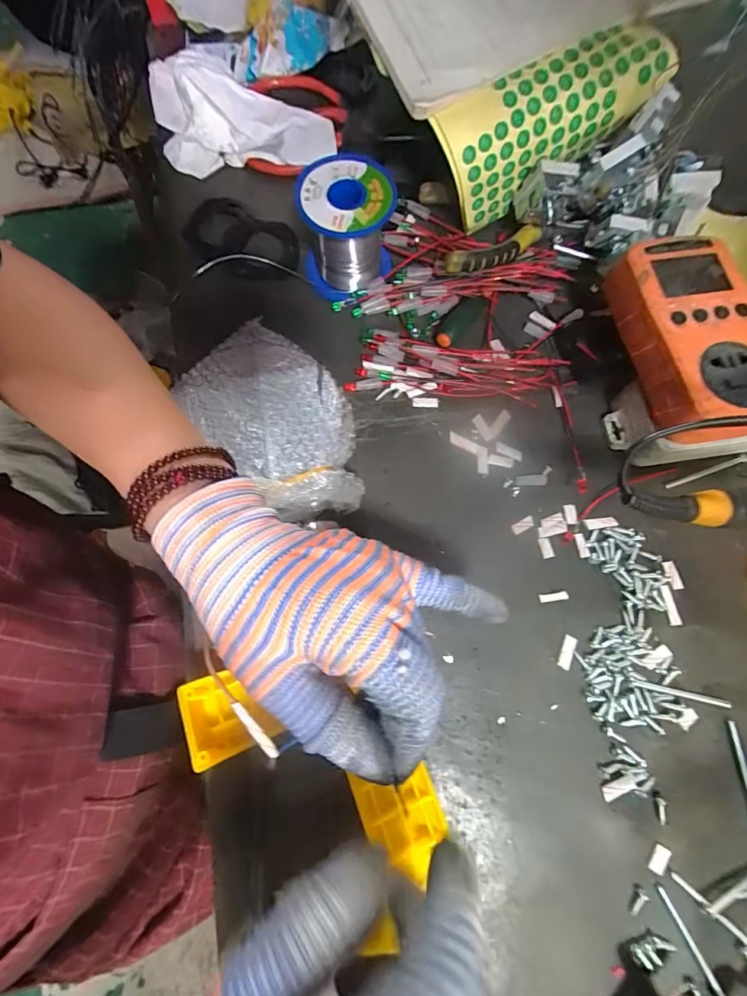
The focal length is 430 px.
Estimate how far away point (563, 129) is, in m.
0.288
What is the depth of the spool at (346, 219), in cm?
30.5
